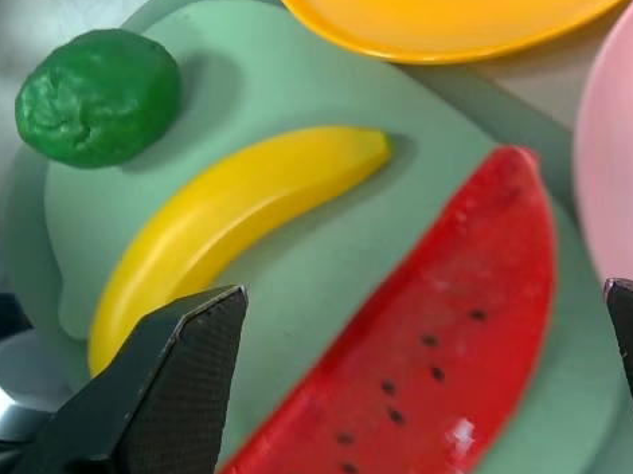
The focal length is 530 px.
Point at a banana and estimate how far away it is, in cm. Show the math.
Pixel: (268, 183)
Opposite edges: (96, 312), (348, 127)
Apparent span = sqrt((348 - 96)^2 + (312 - 127)^2) = 313 px
Real span ≈ 12.5 cm
Distance from the camera = focal length * real span / apparent span = 530 * 12.5 / 313 = 21.2 cm
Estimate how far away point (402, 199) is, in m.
0.210
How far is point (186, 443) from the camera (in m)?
0.072
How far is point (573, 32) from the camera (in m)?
0.202
